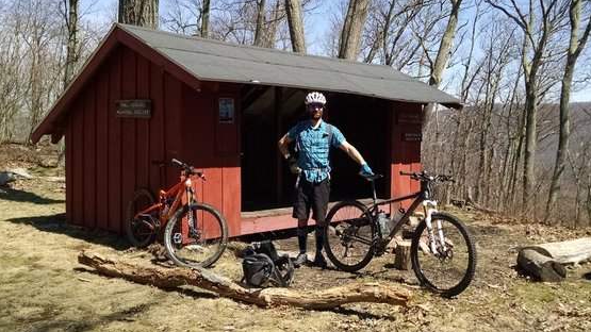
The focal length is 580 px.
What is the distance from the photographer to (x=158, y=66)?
7.59 metres

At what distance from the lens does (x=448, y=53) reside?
1664 centimetres

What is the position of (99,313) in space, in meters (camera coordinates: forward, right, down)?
(5.18, -1.73, 1.30)

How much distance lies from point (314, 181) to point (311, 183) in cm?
4

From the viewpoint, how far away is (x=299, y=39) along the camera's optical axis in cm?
1360

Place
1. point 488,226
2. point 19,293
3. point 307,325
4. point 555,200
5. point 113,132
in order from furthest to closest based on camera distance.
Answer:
point 555,200 → point 488,226 → point 113,132 → point 19,293 → point 307,325

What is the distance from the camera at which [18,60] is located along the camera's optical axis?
22.7 meters

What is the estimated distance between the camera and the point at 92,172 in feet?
28.6

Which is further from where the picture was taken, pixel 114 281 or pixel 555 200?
pixel 555 200

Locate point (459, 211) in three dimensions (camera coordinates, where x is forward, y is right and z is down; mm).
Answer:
(12178, 3498, 966)

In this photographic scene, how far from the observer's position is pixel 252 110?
10628 millimetres

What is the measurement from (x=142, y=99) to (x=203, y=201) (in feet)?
5.41

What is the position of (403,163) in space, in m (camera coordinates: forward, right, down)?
(10.49, 1.97, -0.05)

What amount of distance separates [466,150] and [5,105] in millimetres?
17825

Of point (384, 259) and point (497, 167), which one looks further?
point (497, 167)

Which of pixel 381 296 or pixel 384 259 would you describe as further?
pixel 384 259

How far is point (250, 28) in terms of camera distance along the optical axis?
27.0m

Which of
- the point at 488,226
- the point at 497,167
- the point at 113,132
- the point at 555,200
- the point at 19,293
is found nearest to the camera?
the point at 19,293

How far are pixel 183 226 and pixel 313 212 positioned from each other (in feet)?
5.63

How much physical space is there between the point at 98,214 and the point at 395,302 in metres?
5.32

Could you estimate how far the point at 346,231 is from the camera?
6524 mm

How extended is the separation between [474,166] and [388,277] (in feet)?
77.8

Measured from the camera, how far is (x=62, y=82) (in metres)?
24.9
